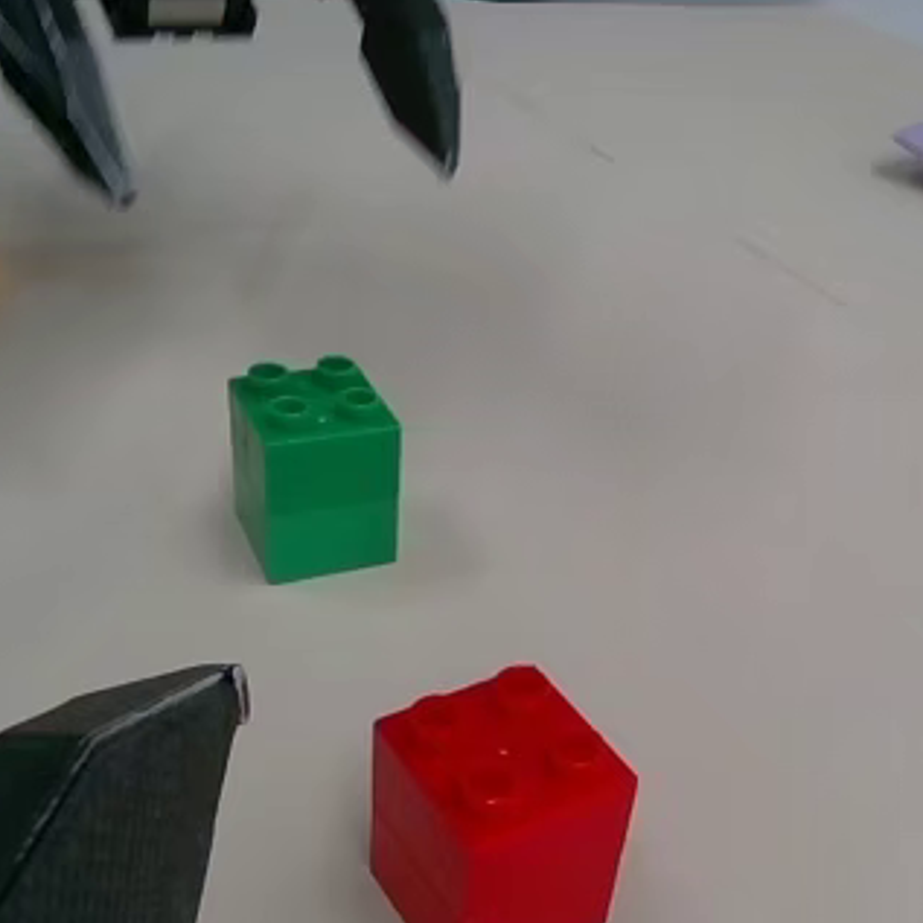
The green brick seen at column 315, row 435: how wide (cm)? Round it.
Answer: 4cm
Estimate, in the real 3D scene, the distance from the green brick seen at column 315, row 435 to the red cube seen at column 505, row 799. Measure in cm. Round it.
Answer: 11cm
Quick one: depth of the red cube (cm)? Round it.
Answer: 16cm
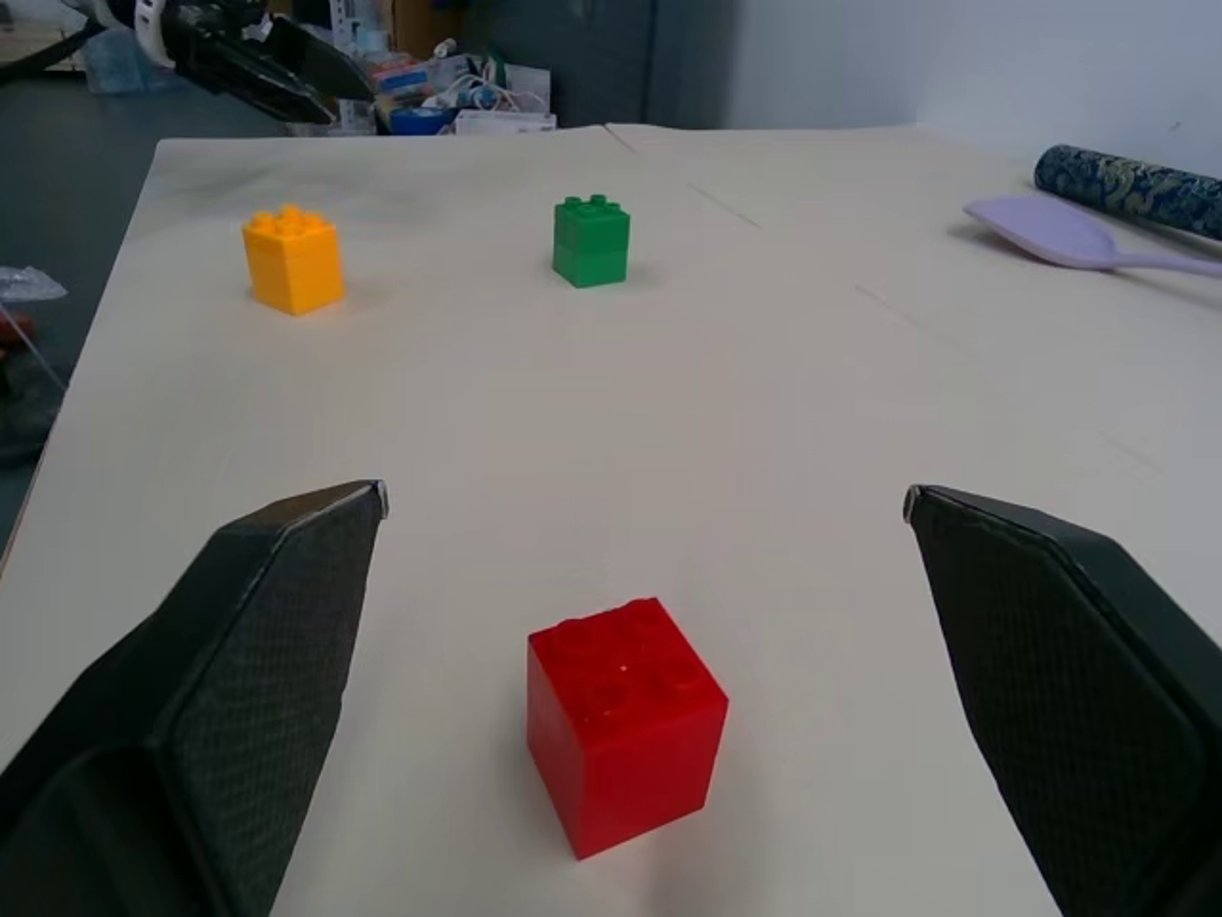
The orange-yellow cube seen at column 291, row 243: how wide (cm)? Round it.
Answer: 4cm
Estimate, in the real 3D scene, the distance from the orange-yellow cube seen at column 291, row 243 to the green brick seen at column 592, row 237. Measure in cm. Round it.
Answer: 14cm
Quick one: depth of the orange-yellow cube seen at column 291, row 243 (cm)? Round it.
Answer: 33cm
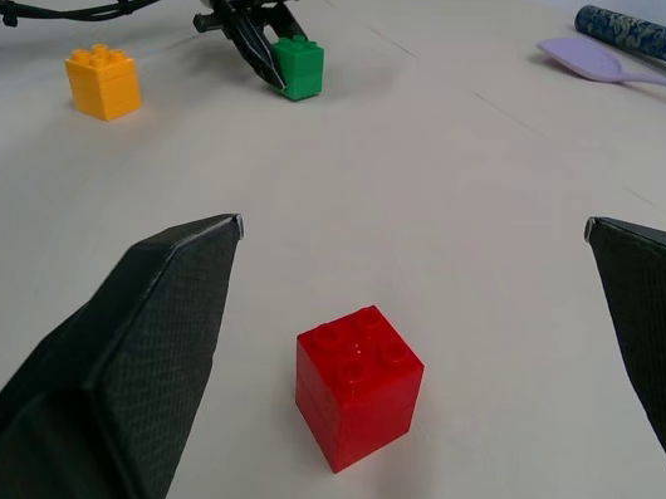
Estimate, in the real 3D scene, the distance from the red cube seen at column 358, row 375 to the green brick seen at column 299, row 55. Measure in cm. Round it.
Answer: 28cm
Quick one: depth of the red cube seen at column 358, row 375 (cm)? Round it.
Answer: 15cm
